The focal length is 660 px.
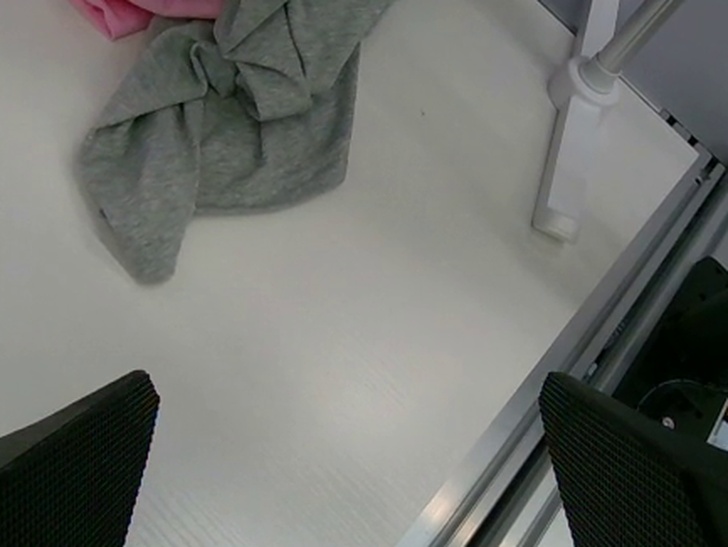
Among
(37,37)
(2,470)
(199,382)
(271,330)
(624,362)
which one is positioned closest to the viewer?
(2,470)

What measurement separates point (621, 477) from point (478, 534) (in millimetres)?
286

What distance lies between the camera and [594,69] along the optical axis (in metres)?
0.563

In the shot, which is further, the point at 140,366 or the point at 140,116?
the point at 140,116

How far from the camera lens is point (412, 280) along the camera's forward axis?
16.86 inches

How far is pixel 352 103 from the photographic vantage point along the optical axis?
0.478 metres

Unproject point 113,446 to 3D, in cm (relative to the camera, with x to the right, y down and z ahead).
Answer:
(-4.7, 3.3, 12.1)

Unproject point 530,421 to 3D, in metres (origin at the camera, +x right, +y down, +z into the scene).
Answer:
(0.106, 0.094, 0.414)

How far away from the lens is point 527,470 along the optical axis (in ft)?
1.313

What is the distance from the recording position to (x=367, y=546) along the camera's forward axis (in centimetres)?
33.3

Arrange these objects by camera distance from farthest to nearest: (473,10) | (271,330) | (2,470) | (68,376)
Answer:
(473,10), (271,330), (68,376), (2,470)

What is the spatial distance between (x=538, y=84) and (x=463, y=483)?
37.4cm

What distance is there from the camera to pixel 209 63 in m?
0.417

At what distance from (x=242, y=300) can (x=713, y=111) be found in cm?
56.9

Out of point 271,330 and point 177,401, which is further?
point 271,330

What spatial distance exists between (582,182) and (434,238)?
14.3cm

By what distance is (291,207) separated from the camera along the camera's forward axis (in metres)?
0.419

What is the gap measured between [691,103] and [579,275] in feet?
1.091

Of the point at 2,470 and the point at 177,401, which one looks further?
the point at 177,401

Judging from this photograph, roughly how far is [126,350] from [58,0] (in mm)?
248

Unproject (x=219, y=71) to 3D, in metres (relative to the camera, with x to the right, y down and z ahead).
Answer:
(-0.091, -0.127, 0.417)

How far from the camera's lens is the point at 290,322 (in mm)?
379

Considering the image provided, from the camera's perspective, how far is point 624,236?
53.5 cm
